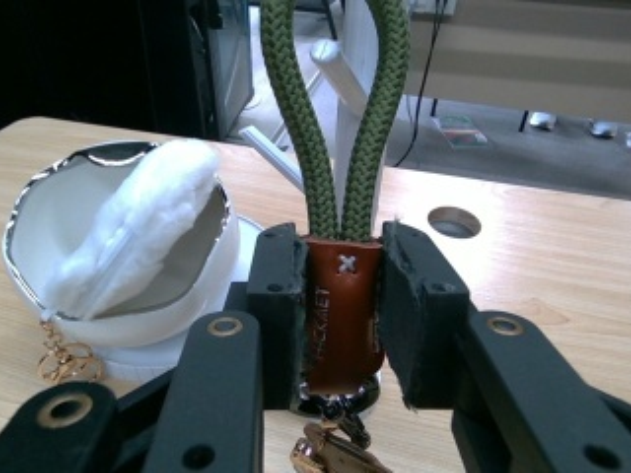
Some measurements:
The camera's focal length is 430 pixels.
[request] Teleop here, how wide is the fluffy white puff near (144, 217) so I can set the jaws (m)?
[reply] 0.036 m
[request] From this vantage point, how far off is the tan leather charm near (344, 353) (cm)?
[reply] 9.1 cm
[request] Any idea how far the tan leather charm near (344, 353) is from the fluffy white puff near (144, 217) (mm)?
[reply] 141 mm
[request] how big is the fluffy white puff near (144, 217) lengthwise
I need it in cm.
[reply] 11.1 cm
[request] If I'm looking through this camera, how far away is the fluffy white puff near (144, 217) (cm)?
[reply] 20.0 cm
